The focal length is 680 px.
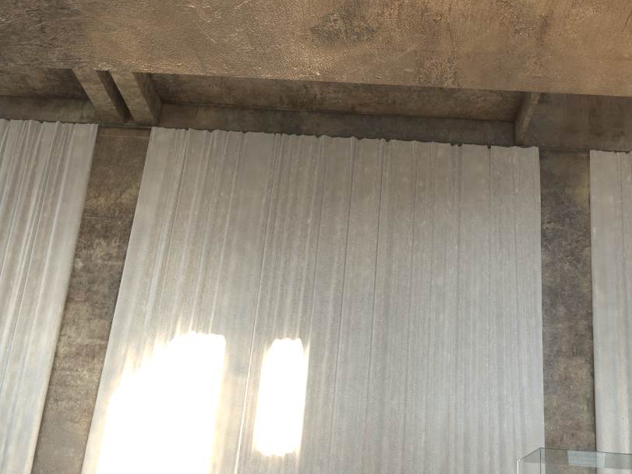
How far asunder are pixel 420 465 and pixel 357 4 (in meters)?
8.72

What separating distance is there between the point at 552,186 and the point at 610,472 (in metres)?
46.0

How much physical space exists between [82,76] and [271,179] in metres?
3.88

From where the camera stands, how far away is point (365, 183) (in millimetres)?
13411

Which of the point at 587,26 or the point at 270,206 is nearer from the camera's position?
the point at 587,26

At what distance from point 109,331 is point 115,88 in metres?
4.81

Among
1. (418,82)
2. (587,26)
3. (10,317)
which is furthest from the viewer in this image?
(10,317)

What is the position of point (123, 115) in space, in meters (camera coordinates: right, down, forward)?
(-3.87, -2.41, 14.45)

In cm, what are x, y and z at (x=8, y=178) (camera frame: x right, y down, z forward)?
(-596, -109, 1388)

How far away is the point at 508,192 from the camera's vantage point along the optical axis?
13141mm

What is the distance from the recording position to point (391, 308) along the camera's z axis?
12241 mm

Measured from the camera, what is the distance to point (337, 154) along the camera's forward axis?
1373 cm

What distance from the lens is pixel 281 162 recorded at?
13.7 meters

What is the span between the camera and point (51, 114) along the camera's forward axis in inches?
580

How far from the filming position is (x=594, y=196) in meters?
13.0

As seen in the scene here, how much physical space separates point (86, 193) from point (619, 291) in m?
10.2

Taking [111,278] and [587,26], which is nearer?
[587,26]

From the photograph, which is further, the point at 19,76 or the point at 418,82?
the point at 19,76

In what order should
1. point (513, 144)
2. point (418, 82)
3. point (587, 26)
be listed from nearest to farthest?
point (587, 26) < point (418, 82) < point (513, 144)

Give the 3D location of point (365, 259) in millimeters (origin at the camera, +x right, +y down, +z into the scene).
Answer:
(912, 415, 12719)

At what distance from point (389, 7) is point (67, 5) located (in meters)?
1.92

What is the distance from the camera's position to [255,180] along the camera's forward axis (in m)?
13.6

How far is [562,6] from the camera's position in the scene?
3.94 metres
